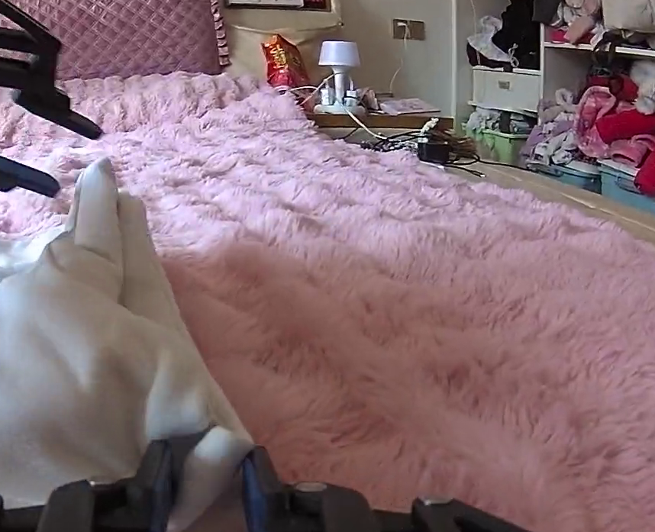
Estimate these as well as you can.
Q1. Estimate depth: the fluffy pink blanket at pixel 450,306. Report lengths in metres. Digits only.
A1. 0.30

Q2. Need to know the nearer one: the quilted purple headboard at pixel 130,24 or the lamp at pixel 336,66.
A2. lamp

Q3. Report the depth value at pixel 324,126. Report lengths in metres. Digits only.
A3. 1.35

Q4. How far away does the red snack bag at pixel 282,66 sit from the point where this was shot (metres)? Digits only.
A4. 1.73

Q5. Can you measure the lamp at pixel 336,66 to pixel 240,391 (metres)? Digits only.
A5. 1.32

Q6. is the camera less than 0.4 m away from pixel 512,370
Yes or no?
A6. Yes

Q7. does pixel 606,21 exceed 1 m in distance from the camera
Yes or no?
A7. Yes

